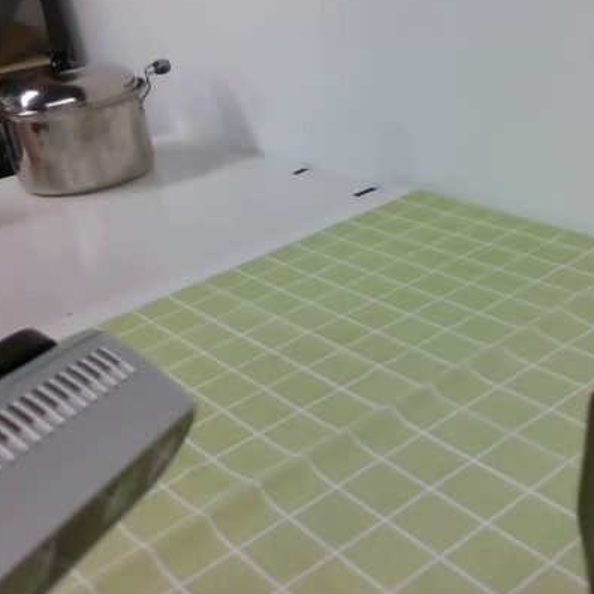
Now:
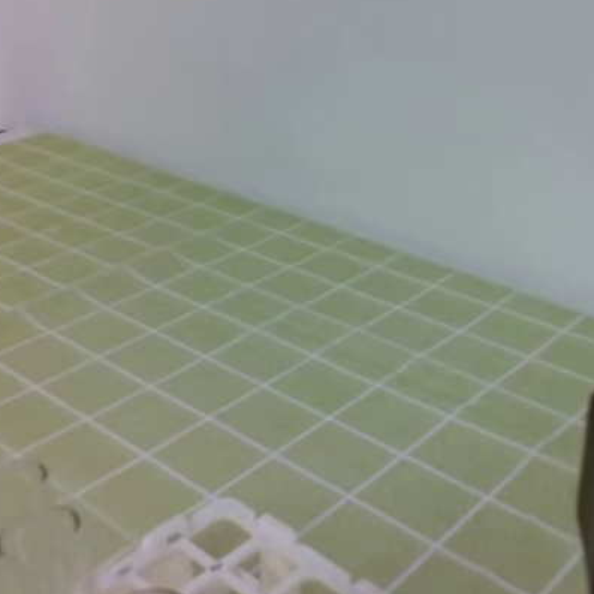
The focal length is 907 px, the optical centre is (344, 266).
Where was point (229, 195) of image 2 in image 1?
out of view
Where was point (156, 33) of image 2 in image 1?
[543, 109]
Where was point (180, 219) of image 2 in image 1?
[581, 266]
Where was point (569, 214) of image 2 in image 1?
out of view
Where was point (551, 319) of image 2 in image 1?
out of view
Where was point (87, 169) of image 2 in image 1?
[474, 223]
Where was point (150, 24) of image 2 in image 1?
[537, 101]
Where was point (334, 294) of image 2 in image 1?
out of view
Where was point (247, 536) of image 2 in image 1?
out of view
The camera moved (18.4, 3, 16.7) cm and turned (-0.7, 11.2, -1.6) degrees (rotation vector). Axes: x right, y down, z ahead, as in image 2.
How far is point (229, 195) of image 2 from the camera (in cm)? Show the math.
In image 1: out of view, so can't triangulate
Depth by eye ≈ 77.0 cm
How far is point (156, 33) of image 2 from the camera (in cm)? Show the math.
In image 1: (543, 109)
Lens distortion: small
Corrected for the turn = (543, 109) rotated by (0.7, -11.2, 1.6) degrees = (367, 104)
Shift in x = 367 - 156 = 211 px
Pixels from centre = 367 - 344 = 23 px
Depth = (focal length × move right - pixels from centre × move ahead) / shift = (907 × 18.4 - 23 × 16.7) / 211 = (16688.8 - 384.1) / 211 = 16304.7 / 211 = 77.3 cm
